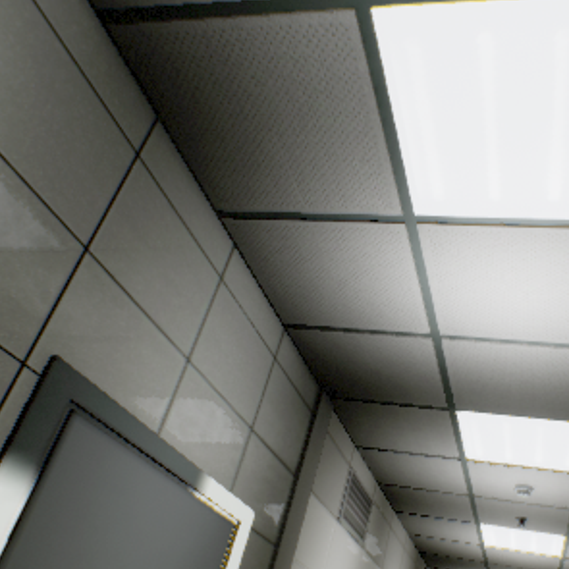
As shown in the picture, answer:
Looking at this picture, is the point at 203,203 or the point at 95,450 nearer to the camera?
the point at 95,450

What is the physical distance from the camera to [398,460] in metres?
5.44

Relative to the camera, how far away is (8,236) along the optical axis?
2.18 m

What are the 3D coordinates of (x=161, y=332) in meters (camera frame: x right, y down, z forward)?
(-0.52, 0.23, 2.88)

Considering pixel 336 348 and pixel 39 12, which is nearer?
pixel 39 12

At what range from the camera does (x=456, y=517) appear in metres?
6.50

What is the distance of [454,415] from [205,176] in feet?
8.38

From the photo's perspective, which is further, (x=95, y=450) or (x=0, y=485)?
(x=95, y=450)

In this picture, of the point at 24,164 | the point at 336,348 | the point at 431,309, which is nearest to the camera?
the point at 24,164

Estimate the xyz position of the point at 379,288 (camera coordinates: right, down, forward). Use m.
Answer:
(0.53, 0.03, 3.34)

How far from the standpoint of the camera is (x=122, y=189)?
2.65m

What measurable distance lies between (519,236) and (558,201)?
0.89ft

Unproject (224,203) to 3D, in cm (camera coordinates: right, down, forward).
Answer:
(-25, -37, 316)

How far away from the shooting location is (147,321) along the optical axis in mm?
2794

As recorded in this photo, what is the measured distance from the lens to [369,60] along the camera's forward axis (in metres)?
2.27

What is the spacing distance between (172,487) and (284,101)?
5.84 ft

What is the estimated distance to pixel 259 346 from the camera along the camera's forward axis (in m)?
3.73

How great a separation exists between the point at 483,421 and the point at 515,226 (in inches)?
84.1

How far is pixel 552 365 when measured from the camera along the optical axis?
11.3ft

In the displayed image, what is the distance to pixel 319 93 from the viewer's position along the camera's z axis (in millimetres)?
2442

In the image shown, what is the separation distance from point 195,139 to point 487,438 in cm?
313

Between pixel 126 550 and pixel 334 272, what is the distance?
5.46ft

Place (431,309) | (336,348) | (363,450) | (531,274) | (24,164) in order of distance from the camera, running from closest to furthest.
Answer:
(24,164) → (531,274) → (431,309) → (336,348) → (363,450)
